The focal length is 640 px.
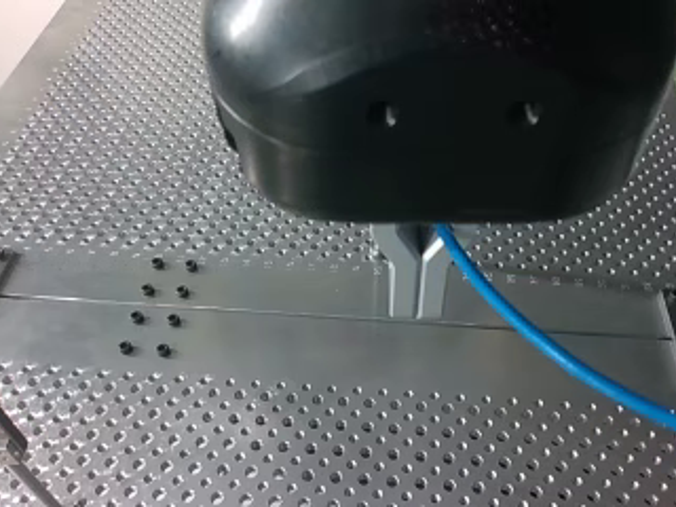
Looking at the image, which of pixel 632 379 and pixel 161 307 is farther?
pixel 161 307

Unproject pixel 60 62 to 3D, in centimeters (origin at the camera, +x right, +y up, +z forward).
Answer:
(-33.6, 23.1, 80.6)

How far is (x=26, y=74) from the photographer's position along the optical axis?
2.591ft

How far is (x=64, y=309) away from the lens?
0.554 meters

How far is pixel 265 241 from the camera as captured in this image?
60.3 cm

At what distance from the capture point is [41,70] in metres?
0.794

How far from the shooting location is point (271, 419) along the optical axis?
48.0 cm

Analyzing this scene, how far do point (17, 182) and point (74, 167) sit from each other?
55mm

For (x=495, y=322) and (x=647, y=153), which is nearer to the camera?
(x=495, y=322)

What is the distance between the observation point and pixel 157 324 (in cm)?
54.1

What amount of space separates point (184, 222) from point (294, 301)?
14.5 cm

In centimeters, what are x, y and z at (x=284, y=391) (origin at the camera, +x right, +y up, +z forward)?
(-4.2, -10.7, 49.6)

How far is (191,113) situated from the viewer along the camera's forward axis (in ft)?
2.417

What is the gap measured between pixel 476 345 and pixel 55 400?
330 millimetres

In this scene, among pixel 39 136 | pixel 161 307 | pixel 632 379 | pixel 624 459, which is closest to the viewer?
pixel 624 459

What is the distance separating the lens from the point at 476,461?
1.508ft

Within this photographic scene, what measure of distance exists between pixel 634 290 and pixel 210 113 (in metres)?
0.483

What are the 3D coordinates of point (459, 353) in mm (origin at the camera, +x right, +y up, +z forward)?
(99, -82, 516)

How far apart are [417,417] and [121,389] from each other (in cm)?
22.8

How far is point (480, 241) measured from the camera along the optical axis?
599 mm

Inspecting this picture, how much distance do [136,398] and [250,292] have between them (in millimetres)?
128

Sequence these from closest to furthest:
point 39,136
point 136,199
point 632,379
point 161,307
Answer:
1. point 632,379
2. point 161,307
3. point 136,199
4. point 39,136

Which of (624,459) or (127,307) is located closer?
(624,459)
